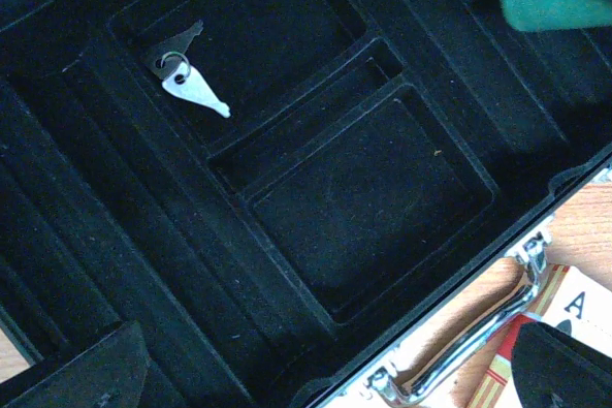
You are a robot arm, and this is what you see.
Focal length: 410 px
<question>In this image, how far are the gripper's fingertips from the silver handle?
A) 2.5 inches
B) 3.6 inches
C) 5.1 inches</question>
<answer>C</answer>
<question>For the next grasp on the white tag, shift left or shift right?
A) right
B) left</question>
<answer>B</answer>
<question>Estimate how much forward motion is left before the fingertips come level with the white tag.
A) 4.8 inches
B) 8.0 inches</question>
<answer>A</answer>
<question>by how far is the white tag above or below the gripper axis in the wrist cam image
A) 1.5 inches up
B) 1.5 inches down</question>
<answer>A</answer>
